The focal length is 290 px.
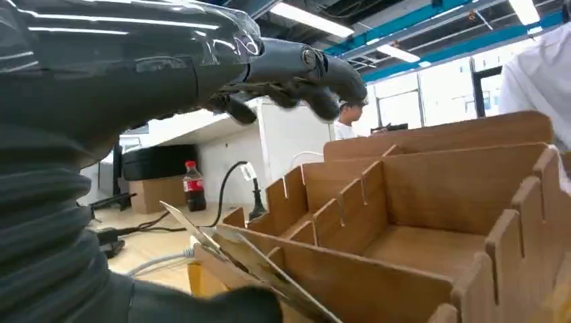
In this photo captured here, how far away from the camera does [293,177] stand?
0.30 metres

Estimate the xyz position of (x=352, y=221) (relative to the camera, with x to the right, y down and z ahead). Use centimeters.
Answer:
(4.3, 4.0, 20.1)

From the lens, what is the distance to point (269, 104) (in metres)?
0.55

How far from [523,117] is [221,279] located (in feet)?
0.71

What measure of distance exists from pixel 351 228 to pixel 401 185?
50 mm

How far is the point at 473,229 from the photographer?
0.18m

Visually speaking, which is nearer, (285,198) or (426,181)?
(426,181)

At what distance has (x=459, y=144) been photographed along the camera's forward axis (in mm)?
205

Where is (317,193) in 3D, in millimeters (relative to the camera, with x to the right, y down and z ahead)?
(27, 30, 289)

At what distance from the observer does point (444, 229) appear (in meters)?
0.19

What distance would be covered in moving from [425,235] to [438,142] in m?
0.07

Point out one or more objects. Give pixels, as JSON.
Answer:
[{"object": "card", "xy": [252, 264]}]

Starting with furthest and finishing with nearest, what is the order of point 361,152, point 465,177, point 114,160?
1. point 114,160
2. point 361,152
3. point 465,177

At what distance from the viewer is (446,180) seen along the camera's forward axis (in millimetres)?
188

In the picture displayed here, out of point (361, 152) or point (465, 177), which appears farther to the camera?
point (361, 152)

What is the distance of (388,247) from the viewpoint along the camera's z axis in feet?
0.65

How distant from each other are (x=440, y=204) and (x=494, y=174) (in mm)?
38

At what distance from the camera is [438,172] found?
19.1cm
